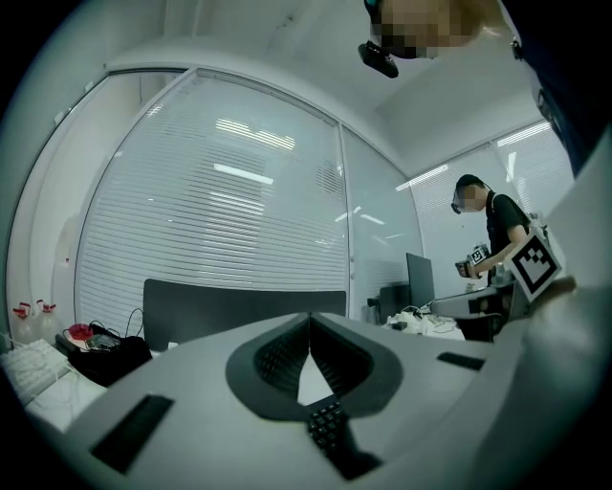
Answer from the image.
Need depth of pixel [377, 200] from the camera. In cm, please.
I'd estimate 102 centimeters.
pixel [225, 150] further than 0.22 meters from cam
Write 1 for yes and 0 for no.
1
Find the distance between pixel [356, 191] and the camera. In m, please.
0.90 meters or so.
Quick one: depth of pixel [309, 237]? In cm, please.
66 centimeters from the camera.
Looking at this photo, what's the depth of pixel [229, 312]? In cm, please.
I'd estimate 41 centimeters.
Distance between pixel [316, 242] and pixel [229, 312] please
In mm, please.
Estimated: 460 millimeters.
